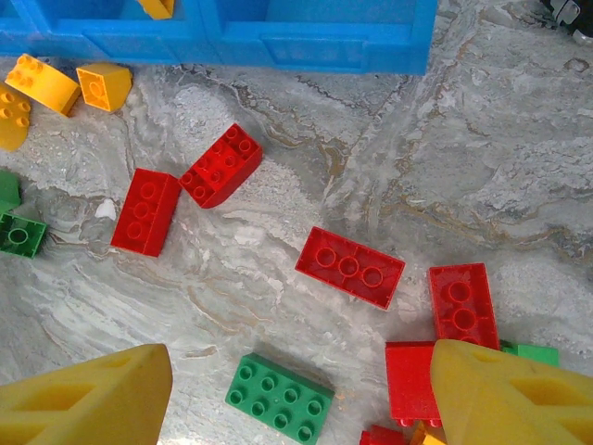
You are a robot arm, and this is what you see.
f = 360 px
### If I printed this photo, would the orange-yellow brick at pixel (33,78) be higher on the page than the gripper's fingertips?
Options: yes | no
yes

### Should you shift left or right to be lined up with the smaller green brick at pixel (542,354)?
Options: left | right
right

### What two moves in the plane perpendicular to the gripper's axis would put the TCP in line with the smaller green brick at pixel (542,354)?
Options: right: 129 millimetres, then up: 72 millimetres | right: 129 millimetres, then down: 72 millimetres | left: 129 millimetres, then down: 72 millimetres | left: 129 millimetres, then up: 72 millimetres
right: 129 millimetres, then down: 72 millimetres

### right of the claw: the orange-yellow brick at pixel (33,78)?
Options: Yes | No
No

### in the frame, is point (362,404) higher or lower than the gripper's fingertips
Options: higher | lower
lower

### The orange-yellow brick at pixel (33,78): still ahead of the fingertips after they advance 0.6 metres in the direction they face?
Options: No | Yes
No

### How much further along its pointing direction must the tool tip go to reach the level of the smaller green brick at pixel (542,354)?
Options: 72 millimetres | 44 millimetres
72 millimetres

